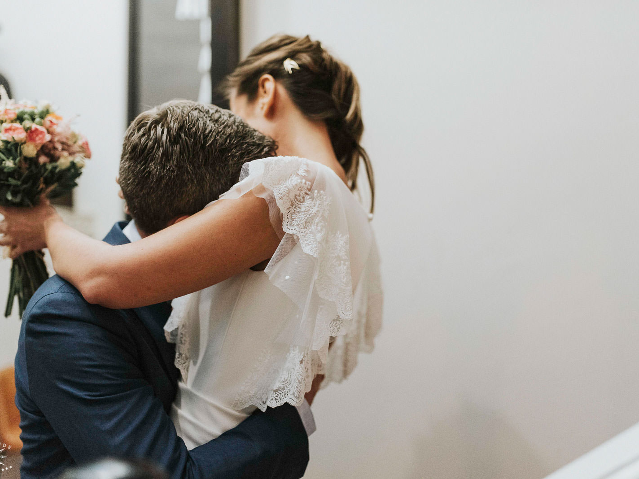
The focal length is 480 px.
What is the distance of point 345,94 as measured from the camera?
4.18 ft

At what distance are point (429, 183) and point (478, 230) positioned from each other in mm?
213

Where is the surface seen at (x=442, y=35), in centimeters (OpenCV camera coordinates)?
(38, -63, 149)

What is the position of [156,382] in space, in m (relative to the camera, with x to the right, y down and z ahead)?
(-0.30, 0.26, 0.88)

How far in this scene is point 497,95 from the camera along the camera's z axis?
4.62ft

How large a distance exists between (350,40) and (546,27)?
62 centimetres

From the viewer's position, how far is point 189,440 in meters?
0.89

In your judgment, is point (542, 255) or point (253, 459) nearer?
point (253, 459)

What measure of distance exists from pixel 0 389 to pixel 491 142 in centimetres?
144

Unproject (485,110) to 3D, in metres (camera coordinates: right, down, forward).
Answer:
(0.49, -0.38, 1.43)

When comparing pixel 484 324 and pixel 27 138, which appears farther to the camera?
pixel 484 324

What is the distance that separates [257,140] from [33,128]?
465mm

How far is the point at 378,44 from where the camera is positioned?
1604 mm

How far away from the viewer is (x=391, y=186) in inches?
62.4

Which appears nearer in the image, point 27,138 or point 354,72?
point 27,138

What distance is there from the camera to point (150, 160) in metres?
0.83

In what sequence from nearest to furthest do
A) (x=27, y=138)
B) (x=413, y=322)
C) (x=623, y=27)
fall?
1. (x=27, y=138)
2. (x=623, y=27)
3. (x=413, y=322)

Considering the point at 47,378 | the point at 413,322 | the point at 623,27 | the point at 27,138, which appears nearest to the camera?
the point at 47,378

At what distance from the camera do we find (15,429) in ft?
3.59

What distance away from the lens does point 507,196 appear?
4.59 feet

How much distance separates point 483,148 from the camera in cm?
143

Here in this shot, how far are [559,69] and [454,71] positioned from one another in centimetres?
29

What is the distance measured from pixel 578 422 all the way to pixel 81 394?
122 cm
